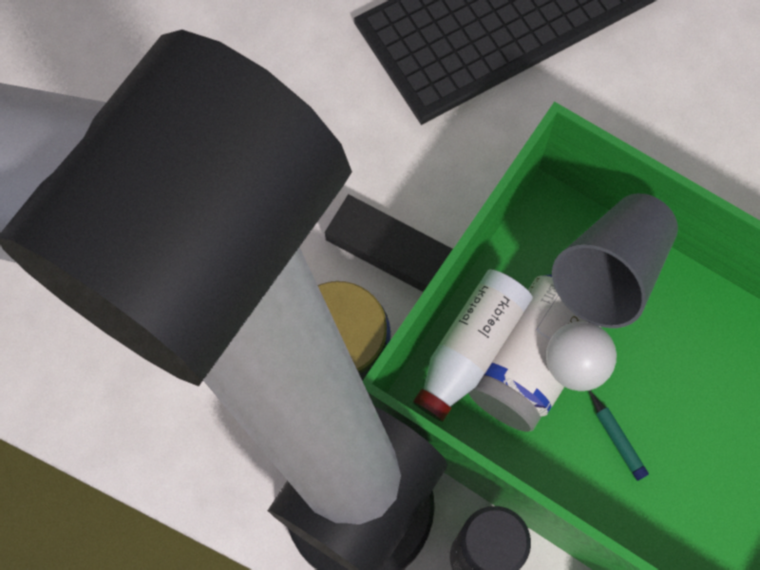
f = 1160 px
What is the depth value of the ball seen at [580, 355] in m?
0.917
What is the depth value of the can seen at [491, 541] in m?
0.857
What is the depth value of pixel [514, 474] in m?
1.004
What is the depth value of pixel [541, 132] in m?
0.979
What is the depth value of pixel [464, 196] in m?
1.090
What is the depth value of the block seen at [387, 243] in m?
1.050
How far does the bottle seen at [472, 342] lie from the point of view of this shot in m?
0.948
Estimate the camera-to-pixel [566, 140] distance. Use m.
1.018
